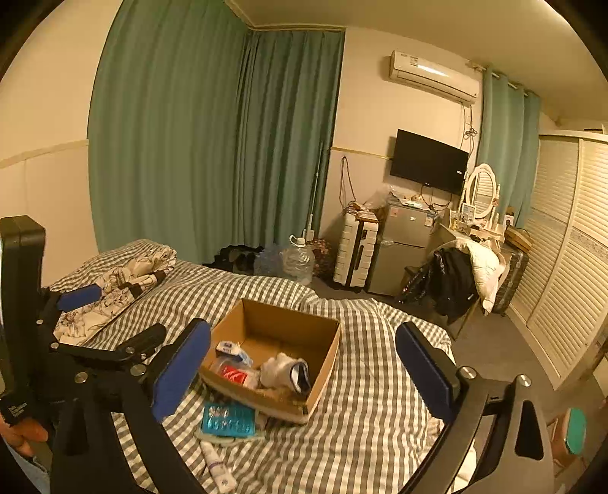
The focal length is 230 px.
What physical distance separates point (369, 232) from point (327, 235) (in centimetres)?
61.7

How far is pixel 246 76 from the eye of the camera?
1789 mm

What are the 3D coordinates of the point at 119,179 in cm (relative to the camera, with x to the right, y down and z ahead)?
(-97.0, -39.5, 90.3)

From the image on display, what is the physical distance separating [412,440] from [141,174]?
61.62 inches

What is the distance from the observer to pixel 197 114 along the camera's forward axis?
4.512 feet

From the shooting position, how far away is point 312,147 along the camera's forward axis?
6.776 feet

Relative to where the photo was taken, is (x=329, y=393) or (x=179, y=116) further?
(x=179, y=116)

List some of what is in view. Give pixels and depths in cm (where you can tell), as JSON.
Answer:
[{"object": "white tube", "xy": [217, 466]}, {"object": "dark band", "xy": [295, 376]}, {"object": "blue tissue pack", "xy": [229, 348], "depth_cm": 41.6}, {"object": "teal blister pack", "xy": [228, 420], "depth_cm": 32.7}, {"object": "open cardboard box", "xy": [329, 357], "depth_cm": 37.3}, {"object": "red label", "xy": [234, 374], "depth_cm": 37.8}]

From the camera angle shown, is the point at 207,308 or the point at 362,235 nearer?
the point at 207,308

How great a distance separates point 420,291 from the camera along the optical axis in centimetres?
120.6

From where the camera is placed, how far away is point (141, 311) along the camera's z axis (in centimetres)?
49.5

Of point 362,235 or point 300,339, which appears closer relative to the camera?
point 300,339

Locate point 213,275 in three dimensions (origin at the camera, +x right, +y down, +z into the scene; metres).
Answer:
(-0.301, 0.069, 0.745)

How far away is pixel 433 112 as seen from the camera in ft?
5.424

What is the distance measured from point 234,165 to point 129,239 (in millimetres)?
1410

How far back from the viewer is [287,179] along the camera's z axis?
2199mm

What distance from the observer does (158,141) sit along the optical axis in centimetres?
109.7

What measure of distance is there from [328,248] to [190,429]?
1.882 metres
